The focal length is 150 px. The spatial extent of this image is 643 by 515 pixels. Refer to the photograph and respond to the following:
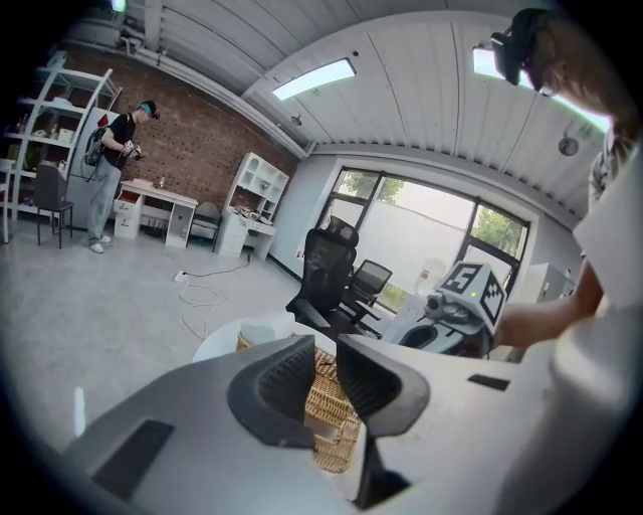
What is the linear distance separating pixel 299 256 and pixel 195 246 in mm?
1971

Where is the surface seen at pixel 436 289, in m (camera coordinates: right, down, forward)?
(0.176, 0.050, 0.197)

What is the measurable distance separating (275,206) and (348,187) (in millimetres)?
1616

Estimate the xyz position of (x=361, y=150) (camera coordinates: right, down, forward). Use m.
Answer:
(0.706, -1.923, 2.353)

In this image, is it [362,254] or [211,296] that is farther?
[362,254]

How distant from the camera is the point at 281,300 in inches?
78.87

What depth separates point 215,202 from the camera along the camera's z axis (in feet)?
8.067

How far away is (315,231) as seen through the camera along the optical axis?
1.010 meters

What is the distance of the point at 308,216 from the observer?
9.775ft

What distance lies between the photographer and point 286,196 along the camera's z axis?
3414 millimetres

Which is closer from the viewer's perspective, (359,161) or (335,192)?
(359,161)

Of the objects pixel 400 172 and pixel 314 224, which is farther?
pixel 314 224

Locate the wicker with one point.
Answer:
(330, 403)

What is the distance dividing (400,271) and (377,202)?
1279 millimetres

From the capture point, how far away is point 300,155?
3032 millimetres

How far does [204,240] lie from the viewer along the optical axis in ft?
8.457

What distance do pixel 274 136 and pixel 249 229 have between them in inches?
81.78

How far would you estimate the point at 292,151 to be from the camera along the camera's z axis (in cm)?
297.4
